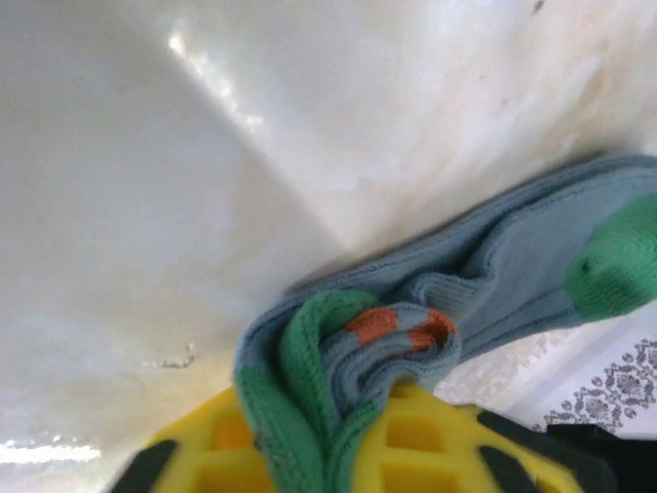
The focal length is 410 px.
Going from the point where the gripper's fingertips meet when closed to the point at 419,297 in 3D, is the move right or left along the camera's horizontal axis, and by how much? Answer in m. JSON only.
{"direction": "right", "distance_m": 0.020}

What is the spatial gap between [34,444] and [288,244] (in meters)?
0.06

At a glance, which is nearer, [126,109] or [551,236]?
[126,109]

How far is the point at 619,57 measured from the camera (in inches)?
3.25

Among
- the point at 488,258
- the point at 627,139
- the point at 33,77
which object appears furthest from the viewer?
the point at 627,139

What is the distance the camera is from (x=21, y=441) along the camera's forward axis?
6.7 centimetres

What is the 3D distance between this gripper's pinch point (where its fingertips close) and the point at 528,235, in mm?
63

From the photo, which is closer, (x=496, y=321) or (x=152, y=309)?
(x=152, y=309)

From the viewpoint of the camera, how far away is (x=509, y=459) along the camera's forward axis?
5.9 cm

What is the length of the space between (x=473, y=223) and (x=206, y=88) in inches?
2.74

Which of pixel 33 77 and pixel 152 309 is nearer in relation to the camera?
pixel 33 77

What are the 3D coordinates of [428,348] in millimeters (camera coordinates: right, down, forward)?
(23, 21, 88)

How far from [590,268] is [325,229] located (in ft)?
0.31

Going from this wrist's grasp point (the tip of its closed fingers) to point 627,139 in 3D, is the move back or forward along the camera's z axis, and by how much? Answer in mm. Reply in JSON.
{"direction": "forward", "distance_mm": 23}

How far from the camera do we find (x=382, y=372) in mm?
80

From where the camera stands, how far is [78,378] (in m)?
0.06

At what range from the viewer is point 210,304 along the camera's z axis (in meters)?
0.07

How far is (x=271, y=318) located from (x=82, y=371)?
3.2cm

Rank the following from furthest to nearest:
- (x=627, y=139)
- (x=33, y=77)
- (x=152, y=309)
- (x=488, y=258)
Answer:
(x=627, y=139) → (x=488, y=258) → (x=152, y=309) → (x=33, y=77)

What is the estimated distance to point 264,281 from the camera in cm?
7.2

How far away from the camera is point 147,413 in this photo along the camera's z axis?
0.08 m

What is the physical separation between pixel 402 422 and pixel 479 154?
5.3 centimetres

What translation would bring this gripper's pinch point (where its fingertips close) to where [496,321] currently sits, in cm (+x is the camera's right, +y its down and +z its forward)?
(5.1, -1.3, 2.5)

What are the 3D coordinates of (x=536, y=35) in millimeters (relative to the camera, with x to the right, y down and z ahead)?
(35, -35, 65)

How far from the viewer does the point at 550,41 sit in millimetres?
68

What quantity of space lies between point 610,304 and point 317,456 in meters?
0.11

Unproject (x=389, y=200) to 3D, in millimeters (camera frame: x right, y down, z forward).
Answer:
(13, -9, 75)
